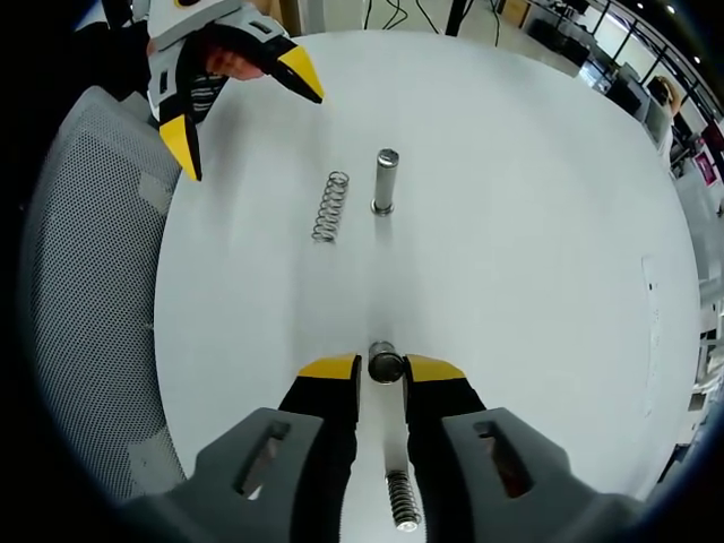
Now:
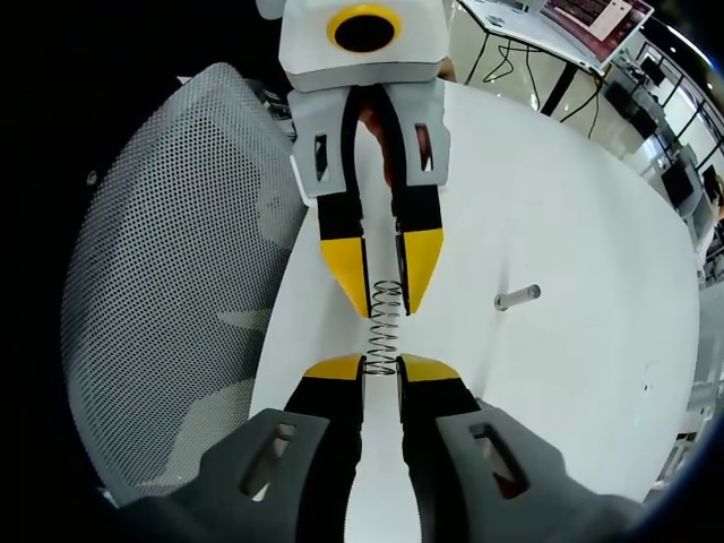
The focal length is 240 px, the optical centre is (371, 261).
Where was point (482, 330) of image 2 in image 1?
[358, 236]
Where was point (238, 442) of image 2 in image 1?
on the gripper
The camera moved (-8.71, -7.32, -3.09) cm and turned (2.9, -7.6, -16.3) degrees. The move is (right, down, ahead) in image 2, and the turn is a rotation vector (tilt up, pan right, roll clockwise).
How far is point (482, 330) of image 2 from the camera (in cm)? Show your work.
In image 1: (358, 236)
Lens distortion: too large to triangulate
Estimated depth ≈ 20.2 cm
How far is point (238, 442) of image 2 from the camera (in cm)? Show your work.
In image 1: it moves with the camera, so can't triangulate
Estimated depth ≈ 4.3 cm
